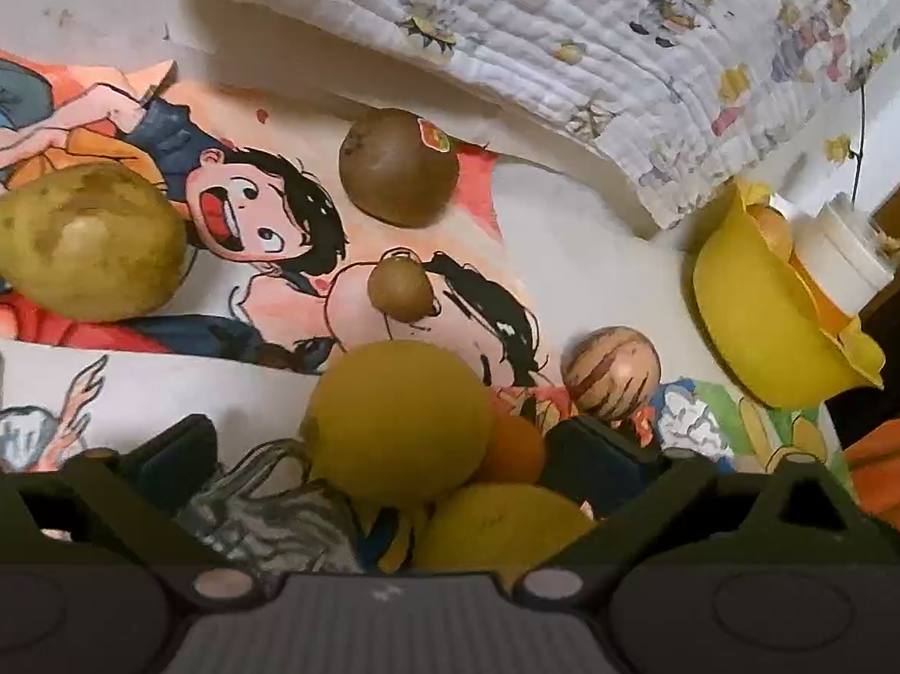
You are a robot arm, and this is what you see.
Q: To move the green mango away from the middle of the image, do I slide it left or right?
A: Left
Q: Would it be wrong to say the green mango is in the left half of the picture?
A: No
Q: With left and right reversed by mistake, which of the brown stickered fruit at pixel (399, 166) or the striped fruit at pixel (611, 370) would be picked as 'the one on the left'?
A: The striped fruit
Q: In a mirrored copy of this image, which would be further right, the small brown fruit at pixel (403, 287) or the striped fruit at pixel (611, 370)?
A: The small brown fruit
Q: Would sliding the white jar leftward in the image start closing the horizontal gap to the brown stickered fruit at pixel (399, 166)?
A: Yes
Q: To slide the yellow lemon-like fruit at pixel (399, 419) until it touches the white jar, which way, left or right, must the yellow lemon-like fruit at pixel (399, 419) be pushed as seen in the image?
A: Right
